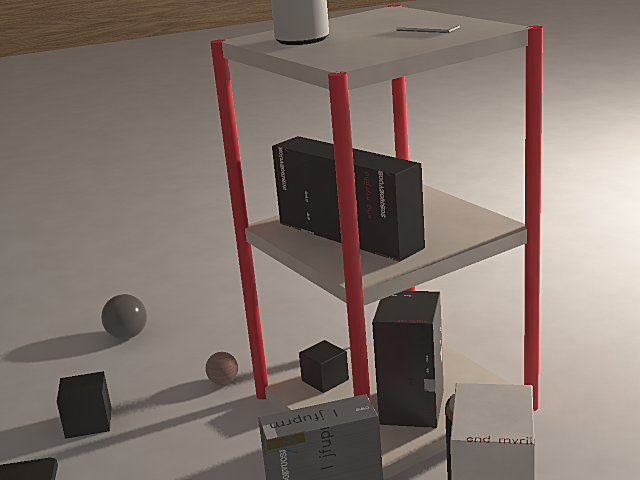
* **the ball at x=221, y=368 grasp width:** 38 millimetres
* **the cube at x=84, y=404 width (real):** 56 millimetres
* **line length the ball at x=221, y=368 to the box at x=376, y=196:** 342 millimetres
